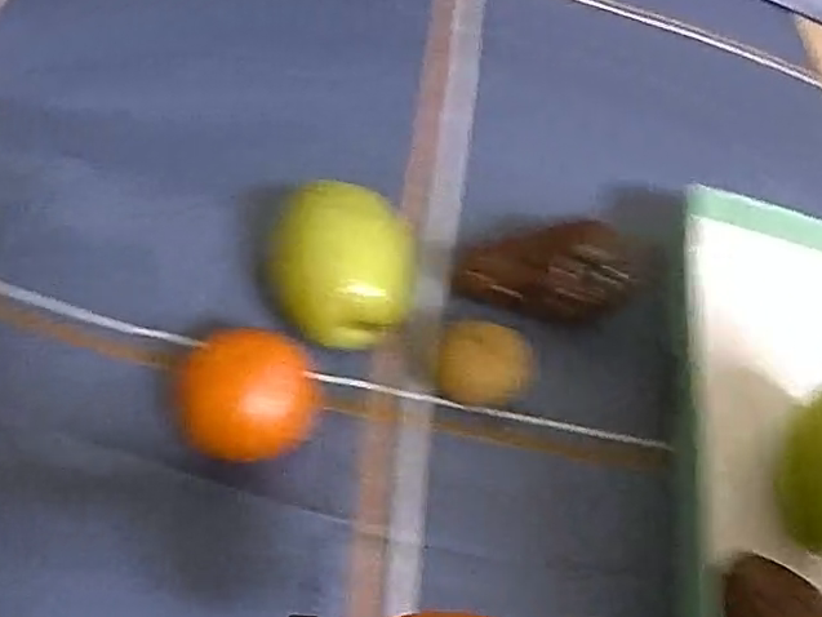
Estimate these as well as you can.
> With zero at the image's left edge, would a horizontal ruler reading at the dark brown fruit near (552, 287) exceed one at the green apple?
yes
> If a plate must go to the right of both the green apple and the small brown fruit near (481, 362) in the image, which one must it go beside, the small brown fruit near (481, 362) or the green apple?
the small brown fruit
